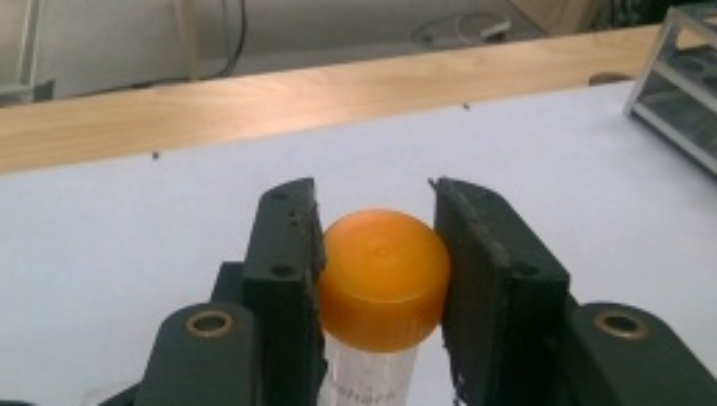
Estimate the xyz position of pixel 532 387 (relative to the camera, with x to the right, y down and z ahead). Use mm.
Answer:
(23, 25, 83)

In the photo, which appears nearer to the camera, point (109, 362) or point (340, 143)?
point (109, 362)

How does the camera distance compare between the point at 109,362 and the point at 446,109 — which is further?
the point at 446,109

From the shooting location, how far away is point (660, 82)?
0.390m

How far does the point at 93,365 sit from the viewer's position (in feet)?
0.776

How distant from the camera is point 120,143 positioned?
375 millimetres

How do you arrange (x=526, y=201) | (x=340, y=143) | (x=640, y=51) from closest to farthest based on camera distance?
(x=526, y=201) < (x=340, y=143) < (x=640, y=51)

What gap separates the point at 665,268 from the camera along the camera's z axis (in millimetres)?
310

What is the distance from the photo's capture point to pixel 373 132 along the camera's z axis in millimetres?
373

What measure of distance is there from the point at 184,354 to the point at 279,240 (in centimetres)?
2.6

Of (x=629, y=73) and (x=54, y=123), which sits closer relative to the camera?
(x=54, y=123)

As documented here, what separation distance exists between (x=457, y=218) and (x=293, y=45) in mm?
1817

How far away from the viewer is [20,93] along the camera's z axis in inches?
60.97

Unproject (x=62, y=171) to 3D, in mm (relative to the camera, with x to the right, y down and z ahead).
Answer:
(-163, -18, 320)

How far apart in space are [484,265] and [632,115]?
1.208 ft

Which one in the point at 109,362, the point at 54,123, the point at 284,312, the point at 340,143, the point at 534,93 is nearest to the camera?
the point at 284,312

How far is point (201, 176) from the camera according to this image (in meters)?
0.328

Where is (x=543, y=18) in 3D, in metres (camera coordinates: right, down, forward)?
(0.571, -0.575, 1.946)

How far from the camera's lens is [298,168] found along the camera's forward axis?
0.341m

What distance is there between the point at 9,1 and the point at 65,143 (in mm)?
1953

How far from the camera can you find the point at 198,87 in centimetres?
43.2

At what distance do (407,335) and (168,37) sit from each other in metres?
1.909
